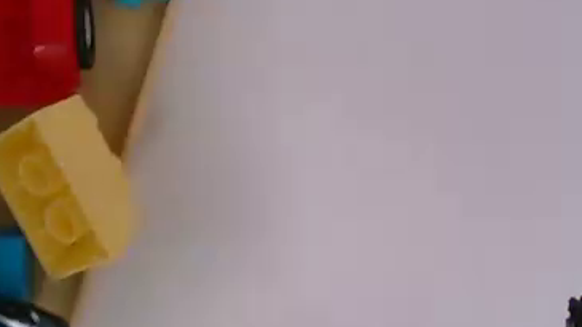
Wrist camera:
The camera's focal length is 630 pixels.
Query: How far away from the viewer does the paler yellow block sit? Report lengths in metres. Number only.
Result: 0.187
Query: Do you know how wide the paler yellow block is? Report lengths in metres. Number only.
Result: 0.038
